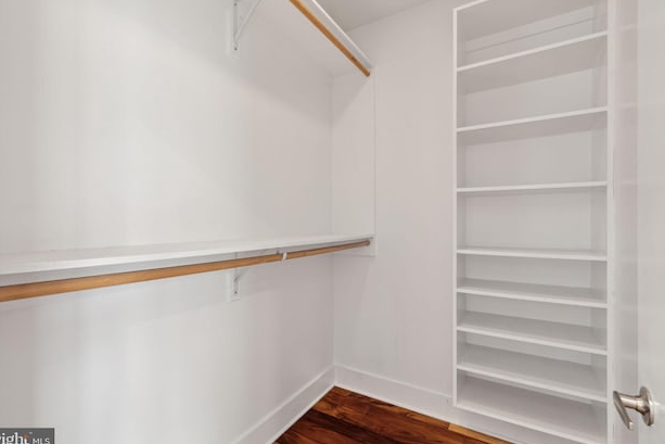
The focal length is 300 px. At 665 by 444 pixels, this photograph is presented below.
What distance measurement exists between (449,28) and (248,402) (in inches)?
90.1

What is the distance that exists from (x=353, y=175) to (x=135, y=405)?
163cm

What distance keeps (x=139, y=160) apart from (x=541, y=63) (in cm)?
176

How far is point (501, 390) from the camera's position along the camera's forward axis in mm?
1571

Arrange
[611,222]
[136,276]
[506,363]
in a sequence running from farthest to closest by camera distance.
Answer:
[506,363], [611,222], [136,276]

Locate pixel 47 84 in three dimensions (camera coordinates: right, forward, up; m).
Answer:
(-0.76, 0.78, 0.37)

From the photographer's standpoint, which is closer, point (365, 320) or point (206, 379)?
point (206, 379)

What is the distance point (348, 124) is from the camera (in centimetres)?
206

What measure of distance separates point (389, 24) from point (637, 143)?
168 centimetres

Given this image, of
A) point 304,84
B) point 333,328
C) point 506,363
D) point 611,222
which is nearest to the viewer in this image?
point 611,222

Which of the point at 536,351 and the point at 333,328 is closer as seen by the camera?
the point at 536,351

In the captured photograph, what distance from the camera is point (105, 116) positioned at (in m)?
0.89

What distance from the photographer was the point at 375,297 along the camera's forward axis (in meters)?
1.99

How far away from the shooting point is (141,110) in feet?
3.21

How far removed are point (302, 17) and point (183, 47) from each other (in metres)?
0.62

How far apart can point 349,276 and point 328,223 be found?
402mm

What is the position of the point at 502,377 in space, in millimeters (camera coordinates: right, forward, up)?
(767, 1357, -699)

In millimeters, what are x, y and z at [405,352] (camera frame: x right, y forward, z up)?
(457, 1885, -821)

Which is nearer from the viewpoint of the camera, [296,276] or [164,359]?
[164,359]

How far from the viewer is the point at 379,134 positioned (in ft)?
6.50

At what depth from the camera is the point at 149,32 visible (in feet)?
3.28

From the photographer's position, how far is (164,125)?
3.43 feet

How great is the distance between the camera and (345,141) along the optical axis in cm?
207
